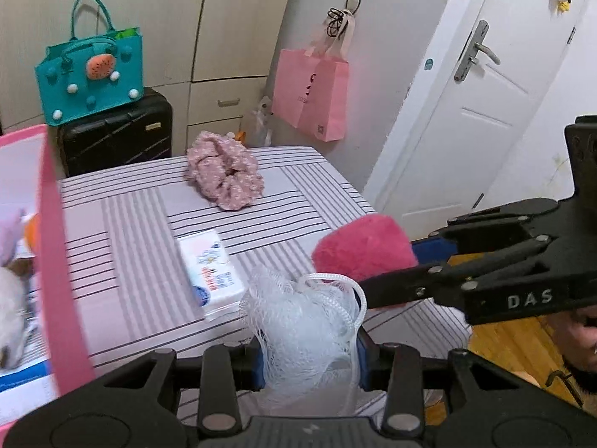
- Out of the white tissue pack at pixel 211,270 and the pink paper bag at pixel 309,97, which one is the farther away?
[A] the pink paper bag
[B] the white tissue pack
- A
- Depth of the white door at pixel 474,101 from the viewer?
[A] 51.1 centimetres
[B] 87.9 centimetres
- B
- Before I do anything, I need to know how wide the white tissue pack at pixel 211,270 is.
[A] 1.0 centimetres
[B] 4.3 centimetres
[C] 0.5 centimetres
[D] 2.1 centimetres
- B
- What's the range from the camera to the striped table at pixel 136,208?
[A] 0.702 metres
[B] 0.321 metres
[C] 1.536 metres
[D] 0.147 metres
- B
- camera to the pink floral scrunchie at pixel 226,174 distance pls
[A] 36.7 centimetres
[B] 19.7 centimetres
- A
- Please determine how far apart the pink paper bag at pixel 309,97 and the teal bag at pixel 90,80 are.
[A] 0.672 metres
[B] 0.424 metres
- A
